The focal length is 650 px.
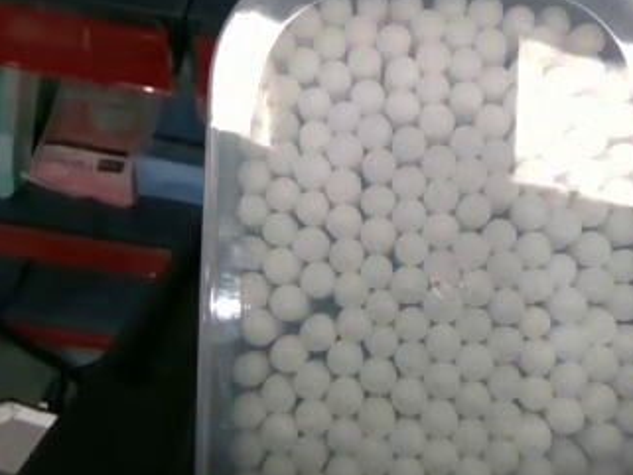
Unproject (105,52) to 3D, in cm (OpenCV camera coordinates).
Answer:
(-11.6, -10.2, 36.2)

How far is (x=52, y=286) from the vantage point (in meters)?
1.122

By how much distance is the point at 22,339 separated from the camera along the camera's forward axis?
110.9cm

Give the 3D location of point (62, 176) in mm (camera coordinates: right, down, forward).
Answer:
(-283, -68, 738)

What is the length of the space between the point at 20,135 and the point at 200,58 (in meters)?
0.450

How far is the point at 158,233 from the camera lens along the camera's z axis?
0.745m

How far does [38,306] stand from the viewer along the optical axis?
3.664 feet

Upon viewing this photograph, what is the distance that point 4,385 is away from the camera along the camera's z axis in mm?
1133

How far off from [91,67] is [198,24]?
6.7 cm

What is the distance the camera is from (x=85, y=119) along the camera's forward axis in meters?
0.750

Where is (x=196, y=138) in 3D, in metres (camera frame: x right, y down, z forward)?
(-0.137, -0.111, 0.741)

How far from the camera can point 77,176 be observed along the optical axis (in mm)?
736

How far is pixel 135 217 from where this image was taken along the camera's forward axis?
746 mm

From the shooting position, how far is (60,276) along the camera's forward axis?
44.45 inches
